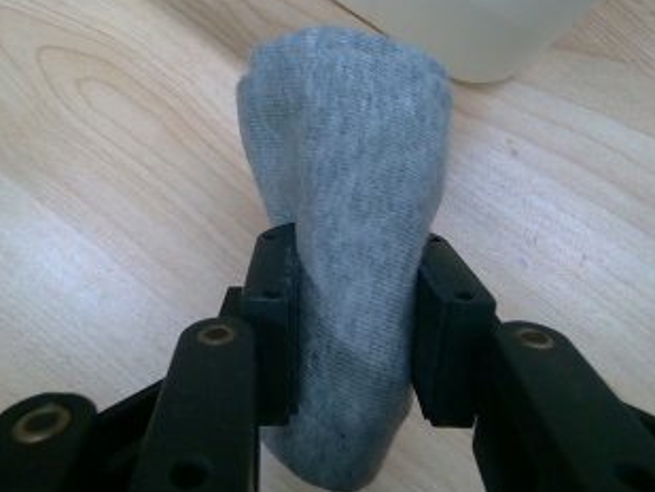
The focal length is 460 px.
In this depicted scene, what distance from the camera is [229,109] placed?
0.575ft

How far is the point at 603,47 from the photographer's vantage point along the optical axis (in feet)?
0.587

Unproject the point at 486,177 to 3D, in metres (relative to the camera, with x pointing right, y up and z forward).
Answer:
(0.059, 0.026, 0.174)

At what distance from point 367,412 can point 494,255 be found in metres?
0.106

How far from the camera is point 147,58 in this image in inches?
6.96

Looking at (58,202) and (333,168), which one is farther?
(58,202)

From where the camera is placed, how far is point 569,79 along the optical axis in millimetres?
178

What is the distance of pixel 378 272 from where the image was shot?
84 mm

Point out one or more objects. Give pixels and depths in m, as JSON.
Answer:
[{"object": "grey sock", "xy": [348, 206], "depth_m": 0.083}]

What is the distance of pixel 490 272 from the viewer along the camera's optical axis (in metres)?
0.171

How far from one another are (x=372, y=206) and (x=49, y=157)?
149 mm

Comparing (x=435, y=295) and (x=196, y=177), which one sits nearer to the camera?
(x=435, y=295)

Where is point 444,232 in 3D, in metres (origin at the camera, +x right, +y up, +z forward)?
(0.043, 0.005, 0.172)

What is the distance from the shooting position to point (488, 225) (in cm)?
17.2

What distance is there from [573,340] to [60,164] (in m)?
0.202

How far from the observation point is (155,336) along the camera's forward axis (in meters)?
0.167
